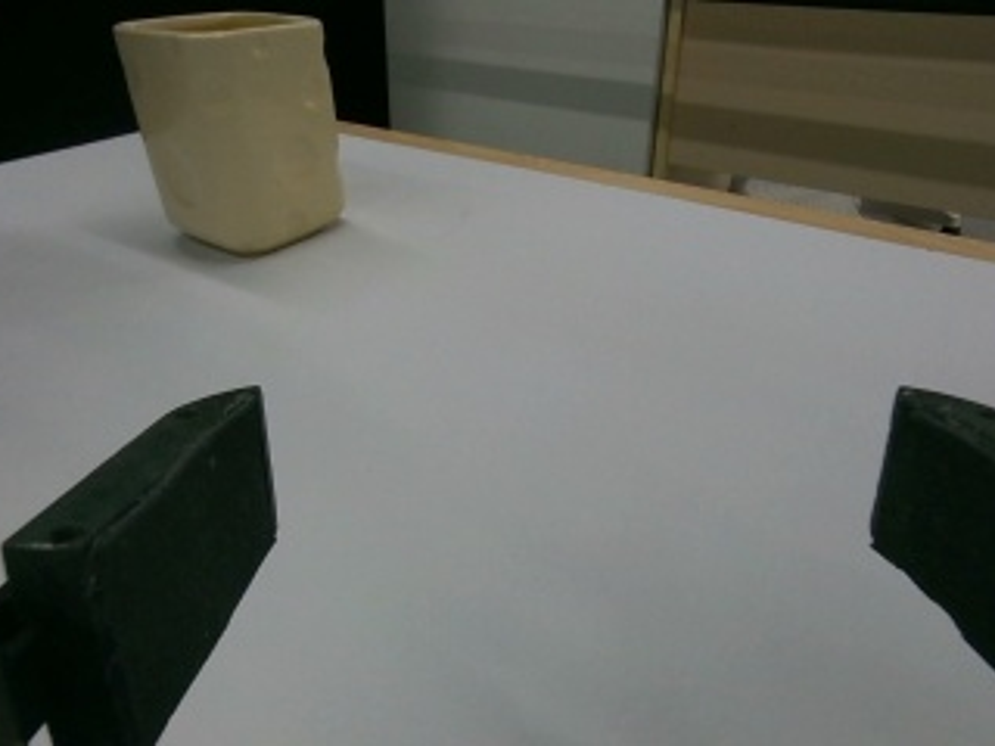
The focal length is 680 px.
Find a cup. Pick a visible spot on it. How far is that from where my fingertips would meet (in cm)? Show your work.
Where the fingertips would meet: pixel (565, 412), depth ≈ 11.2 cm
Cup: pixel (234, 132), depth ≈ 32.6 cm
Ahead = object depth - fingertip depth = 32.6 - 11.2 = 21.4 cm
Right of the fingertips ≈ -14.3 cm
Down from the fingertips ≈ -12.3 cm
Total distance = √(ahead² + right² + down²) = √(21.4² + (-14.3)² + (-12.3)²) = 28.5 cm
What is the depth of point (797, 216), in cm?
47.1
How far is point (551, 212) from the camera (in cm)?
42.2
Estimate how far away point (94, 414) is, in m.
0.244
